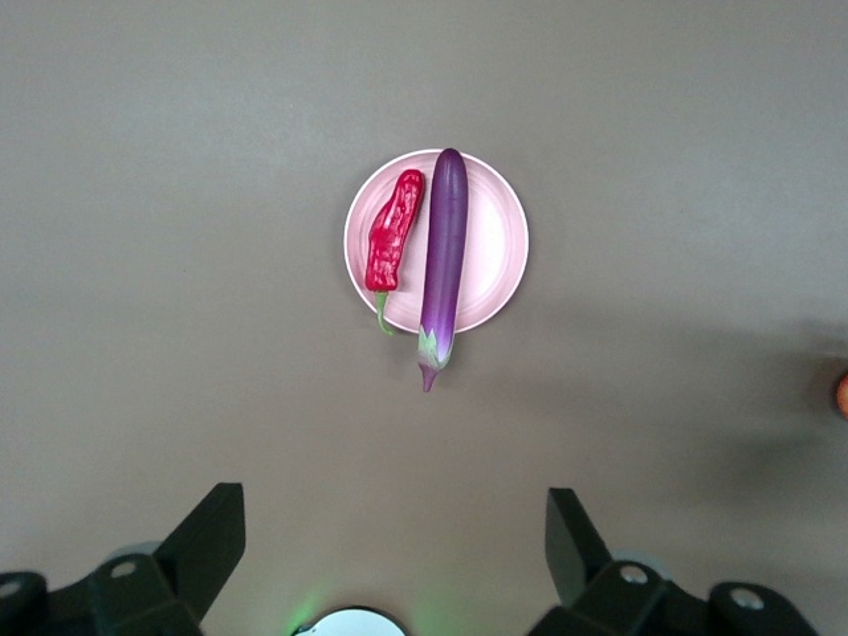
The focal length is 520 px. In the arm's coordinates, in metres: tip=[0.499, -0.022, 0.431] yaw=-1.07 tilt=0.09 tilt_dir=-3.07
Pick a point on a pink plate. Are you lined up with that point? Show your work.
Pink plate: at (498, 241)
Spot straight below the gripper: (431, 322)
Gap right in the picture ~ 0.074 m
Gap up in the picture ~ 0.081 m
Picture right, in the arm's axes = (cos(yaw), sin(yaw)) = (cos(-1.07), sin(-1.07)) = (0.480, -0.877)
Picture up, in the arm's axes = (-sin(yaw), cos(yaw)) = (0.877, 0.480)
Move = gap right * picture right + gap up * picture up = 0.074 * (0.480, -0.877) + 0.081 * (0.877, 0.480) = (0.107, -0.026) m
Target = tip + move = (0.499, -0.022) + (0.107, -0.026) = (0.606, -0.048) m
Distance to move = sqrt(0.107**2 + (-0.026)**2) = 0.110 m
Lined up (within 0.02 m)? 0.110 >= 0.02, so no
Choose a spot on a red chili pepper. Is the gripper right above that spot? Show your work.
Red chili pepper: at (387, 237)
Spot straight below the gripper: (431, 322)
Gap right in the picture ~ -0.046 m
Gap up in the picture ~ 0.088 m
Picture right, in the arm's axes = (cos(yaw), sin(yaw)) = (cos(-1.07), sin(-1.07)) = (0.480, -0.877)
Picture up, in the arm's axes = (-sin(yaw), cos(yaw)) = (0.877, 0.480)
Move = gap right * picture right + gap up * picture up = -0.046 * (0.480, -0.877) + 0.088 * (0.877, 0.480) = (0.055, 0.083) m
Target = tip + move = (0.499, -0.022) + (0.055, 0.083) = (0.554, 0.061) m
Distance to move = sqrt(0.055**2 + 0.083**2) = 0.100 m
Lined up (within 0.02 m)? 0.100 >= 0.02, so no
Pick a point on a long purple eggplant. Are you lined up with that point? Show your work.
Long purple eggplant: at (448, 195)
Spot straight below the gripper: (431, 322)
Gap right in the picture ~ 0.019 m
Gap up in the picture ~ 0.129 m
Picture right, in the arm's axes = (cos(yaw), sin(yaw)) = (cos(-1.07), sin(-1.07)) = (0.480, -0.877)
Picture up, in the arm's axes = (-sin(yaw), cos(yaw)) = (0.877, 0.480)
Move = gap right * picture right + gap up * picture up = 0.019 * (0.480, -0.877) + 0.129 * (0.877, 0.480) = (0.122, 0.045) m
Target = tip + move = (0.499, -0.022) + (0.122, 0.045) = (0.621, 0.023) m
Distance to move = sqrt(0.122**2 + 0.045**2) = 0.130 m
Lined up (within 0.02 m)? 0.130 >= 0.02, so no
